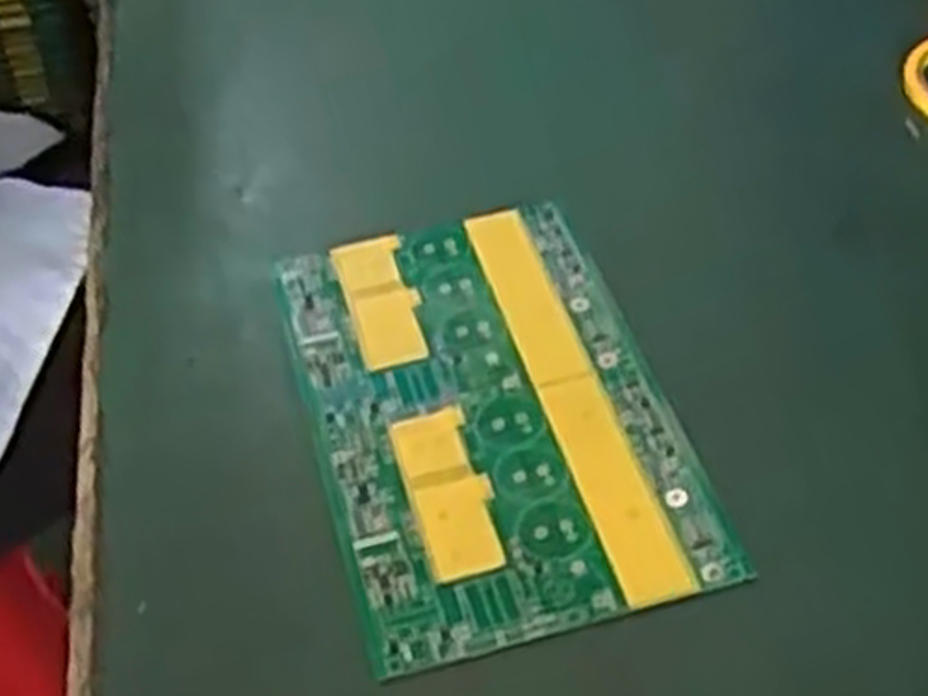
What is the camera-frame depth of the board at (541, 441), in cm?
57.7
